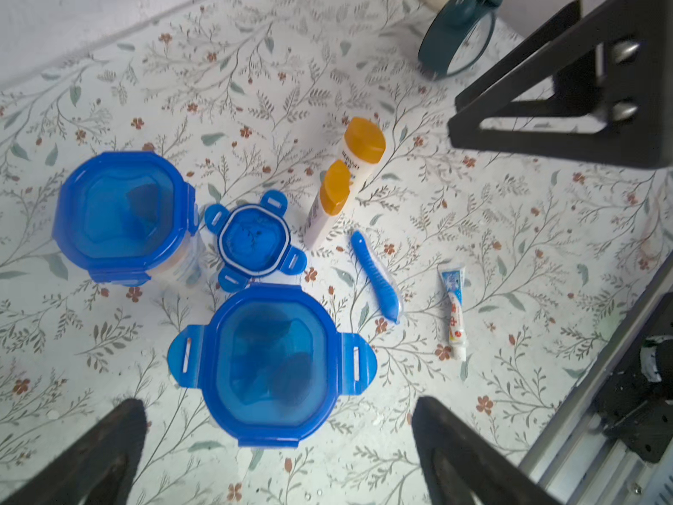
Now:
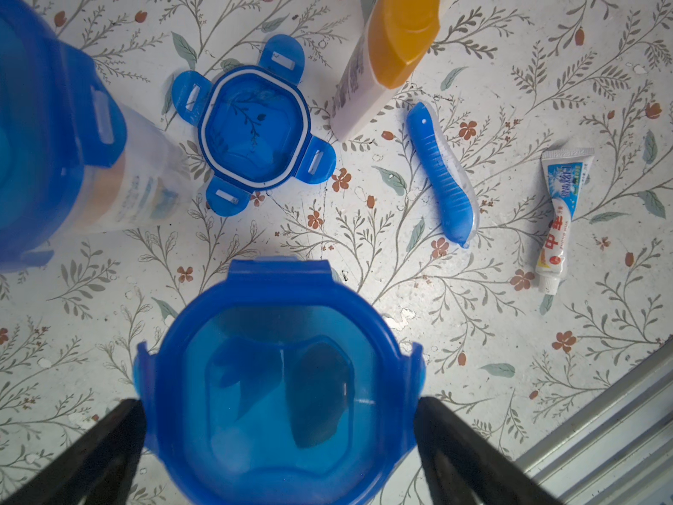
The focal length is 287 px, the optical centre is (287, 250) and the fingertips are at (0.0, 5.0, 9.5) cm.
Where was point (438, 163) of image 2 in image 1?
[372, 266]
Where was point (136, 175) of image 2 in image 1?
[191, 250]
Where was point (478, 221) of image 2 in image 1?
[404, 307]
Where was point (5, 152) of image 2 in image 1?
[146, 224]
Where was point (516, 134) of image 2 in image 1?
[419, 253]
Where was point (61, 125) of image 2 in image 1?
[183, 213]
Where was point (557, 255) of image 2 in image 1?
[458, 330]
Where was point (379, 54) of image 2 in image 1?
[324, 200]
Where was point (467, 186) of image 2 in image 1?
[393, 283]
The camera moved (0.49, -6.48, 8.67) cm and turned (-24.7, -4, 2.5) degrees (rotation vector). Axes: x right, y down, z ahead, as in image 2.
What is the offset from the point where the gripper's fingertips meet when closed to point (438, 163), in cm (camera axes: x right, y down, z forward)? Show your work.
Same point in image 1: (372, 266)
Lens distortion: small
Without the rotation = (372, 266) rotated by (24.7, 4, -2.5) degrees = (400, 131)
Shift in x = 400 - 438 = -38 px
Pixels from centre = 400 - 287 = 113 px
Depth = (focal length · move right - pixels from centre · move ahead) / shift = (287 · 0.49 - 113 · 8.67) / (-38) = (140.63 - 979.71) / (-38) = -839.08 / (-38) = 22.1 cm
Right of the camera ≈ 11.7 cm
Down from the camera ≈ -6.3 cm
From the fingertips = (right, down, depth) - fingertips = (11.7, -6.3, 22.1) - (0.0, 5.0, 9.5) = (11.7, -11.3, 12.6) cm
Would closing now pinch that exact spot? no
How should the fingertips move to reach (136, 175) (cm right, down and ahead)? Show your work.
Same point in image 1: (191, 250)
Lens distortion: small
Without the rotation = (191, 250) rotated by (24.7, 4, -2.5) degrees = (202, 124)
Shift in x = 202 - 136 = 66 px
Pixels from centre = 202 - 287 = -85 px
Depth = (focal length · move right - pixels from centre · move ahead) / shift = (287 · 0.49 - (-85) · 8.67) / 66 = (140.63 - (-736.95)) / 66 = 877.58 / 66 = 13.3 cm
Right of the camera ≈ -7.0 cm
Down from the camera ≈ -3.3 cm
From the fingertips = (right, down, depth) - fingertips = (-7.0, -3.3, 13.3) - (0.0, 5.0, 9.5) = (-7.0, -8.3, 3.8) cm
Would closing now pinch that exact spot? no
